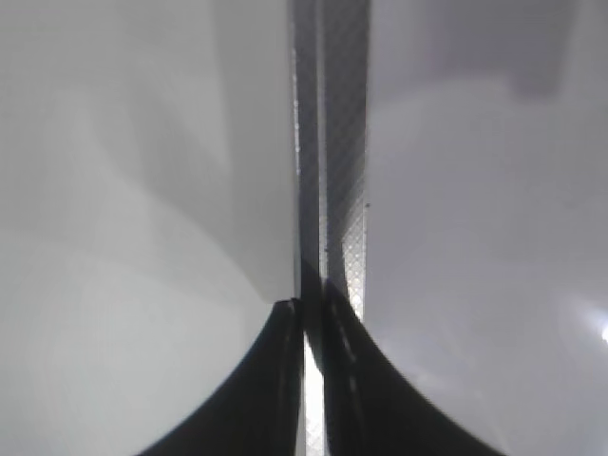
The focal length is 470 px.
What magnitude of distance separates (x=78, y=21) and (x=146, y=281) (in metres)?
0.061

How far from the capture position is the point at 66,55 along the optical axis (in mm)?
98

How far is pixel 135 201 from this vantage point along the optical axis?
0.364 feet

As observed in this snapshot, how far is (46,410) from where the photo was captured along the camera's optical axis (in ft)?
0.437

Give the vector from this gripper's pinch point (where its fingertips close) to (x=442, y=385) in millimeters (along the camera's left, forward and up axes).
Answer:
(-36, 12, -13)

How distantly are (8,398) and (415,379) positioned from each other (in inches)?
4.46

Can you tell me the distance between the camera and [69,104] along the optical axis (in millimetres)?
101

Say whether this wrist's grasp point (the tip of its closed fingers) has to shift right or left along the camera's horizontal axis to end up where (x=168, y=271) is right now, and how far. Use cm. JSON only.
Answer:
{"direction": "left", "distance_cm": 3.7}

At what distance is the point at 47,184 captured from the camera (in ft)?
0.354

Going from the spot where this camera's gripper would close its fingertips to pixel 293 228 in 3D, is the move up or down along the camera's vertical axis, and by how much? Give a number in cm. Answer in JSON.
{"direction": "up", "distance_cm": 3.2}

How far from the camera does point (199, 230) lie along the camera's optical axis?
0.115m

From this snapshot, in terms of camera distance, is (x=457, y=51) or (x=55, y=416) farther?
(x=55, y=416)

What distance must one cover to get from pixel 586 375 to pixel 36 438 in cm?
15.9

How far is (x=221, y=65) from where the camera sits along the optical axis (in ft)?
0.318

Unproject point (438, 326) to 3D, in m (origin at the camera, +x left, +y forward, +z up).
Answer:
(-0.035, 0.122, -0.030)

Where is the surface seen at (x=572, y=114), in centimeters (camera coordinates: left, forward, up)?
(-5.9, 10.3, 2.1)

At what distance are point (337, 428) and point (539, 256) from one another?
6.8cm

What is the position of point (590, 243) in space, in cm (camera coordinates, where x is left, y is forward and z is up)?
(-7.0, 11.5, -0.8)

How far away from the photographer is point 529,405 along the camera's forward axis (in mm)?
136

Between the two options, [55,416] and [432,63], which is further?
[55,416]

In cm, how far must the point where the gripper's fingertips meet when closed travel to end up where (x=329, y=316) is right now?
1.9

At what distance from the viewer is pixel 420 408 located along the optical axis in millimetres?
73

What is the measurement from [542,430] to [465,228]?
0.248ft

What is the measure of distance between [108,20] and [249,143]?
37 mm
